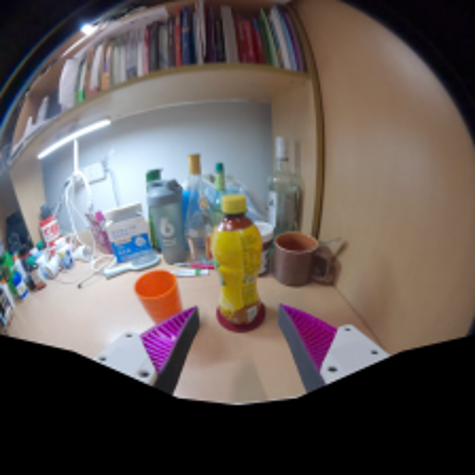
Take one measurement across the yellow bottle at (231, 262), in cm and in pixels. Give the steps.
Actual size ≈ 5.7 cm
Edges: (215, 263), (260, 262)
Size in the image = √((260 - 215)² + (263 - 262)²) = 45 px
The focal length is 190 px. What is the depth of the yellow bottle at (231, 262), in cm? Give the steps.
Depth = focal length · actual size / size in the image = 190 · 5.7 / 45 = 24.1 cm
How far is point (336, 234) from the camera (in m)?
0.355
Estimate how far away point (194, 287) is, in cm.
40.3
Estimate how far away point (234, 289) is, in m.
0.249
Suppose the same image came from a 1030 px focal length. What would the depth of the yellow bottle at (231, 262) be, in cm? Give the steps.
Depth = focal length · actual size / size in the image = 1030 · 5.7 / 45 = 130.5 cm
